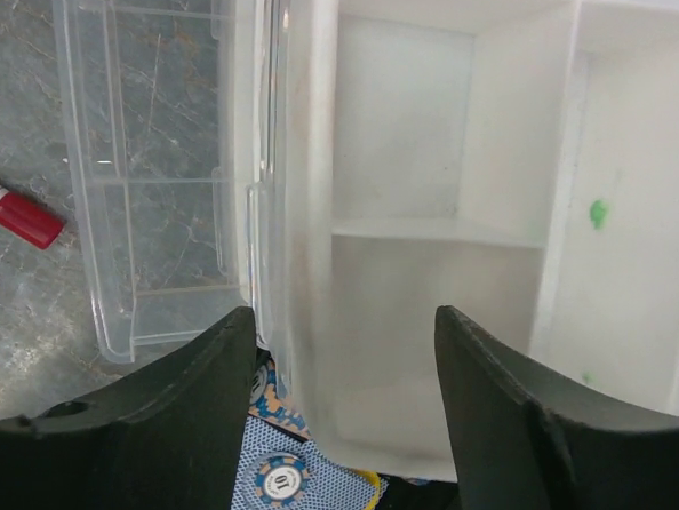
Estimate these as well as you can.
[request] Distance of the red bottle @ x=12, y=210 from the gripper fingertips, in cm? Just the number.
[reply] 24.4
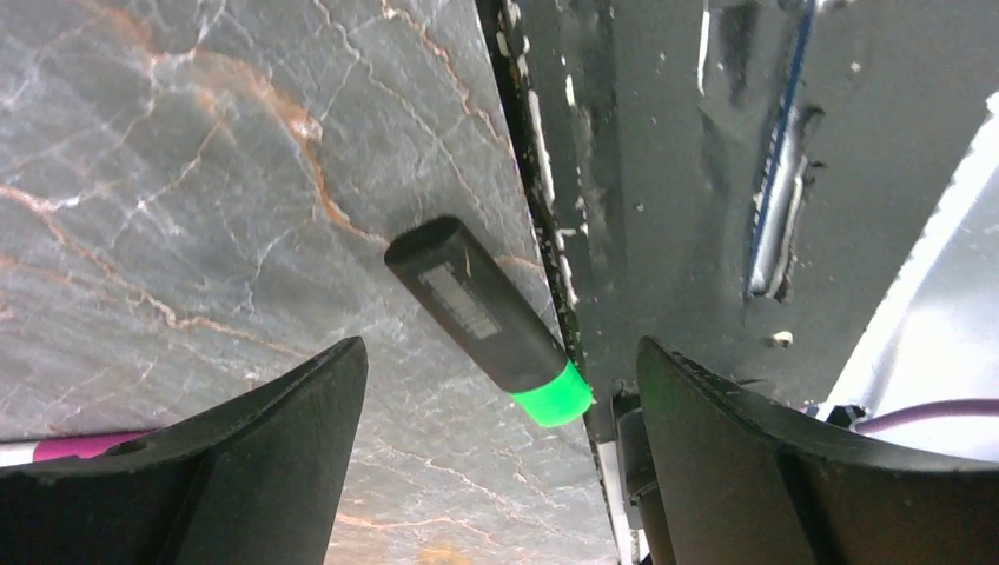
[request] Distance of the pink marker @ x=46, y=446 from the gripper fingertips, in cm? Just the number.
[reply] 17.9
